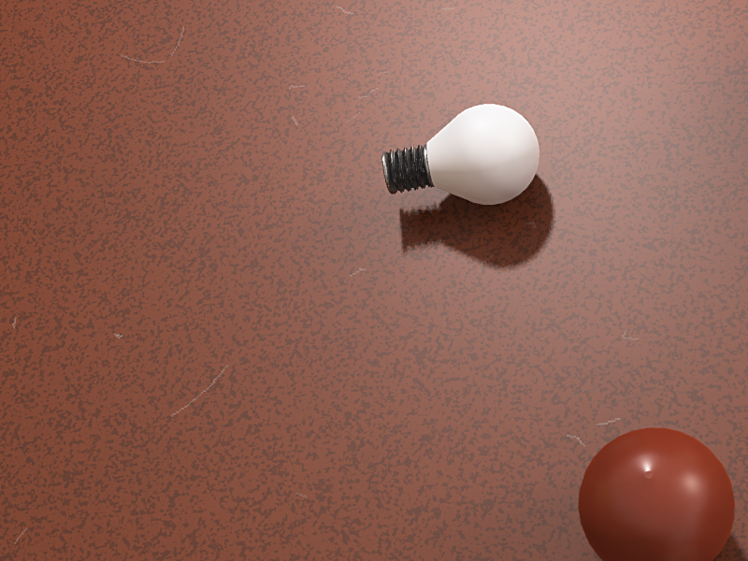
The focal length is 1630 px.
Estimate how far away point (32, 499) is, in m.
0.488
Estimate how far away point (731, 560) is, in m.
0.428
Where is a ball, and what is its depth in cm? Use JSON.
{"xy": [656, 498], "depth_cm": 40.1}
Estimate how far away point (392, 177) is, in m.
0.494
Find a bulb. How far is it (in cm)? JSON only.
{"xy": [470, 157], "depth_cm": 47.9}
